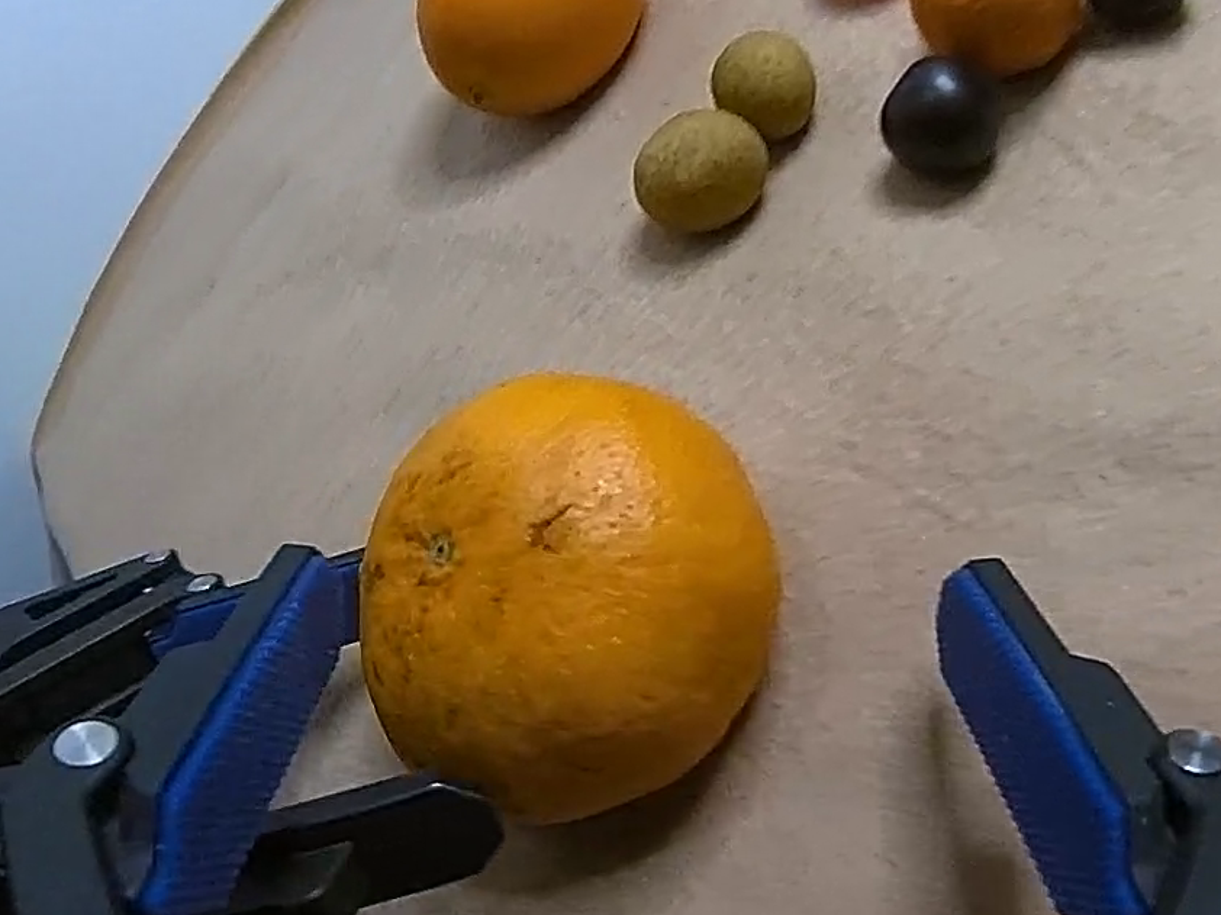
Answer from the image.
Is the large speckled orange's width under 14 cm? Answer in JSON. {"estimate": true}
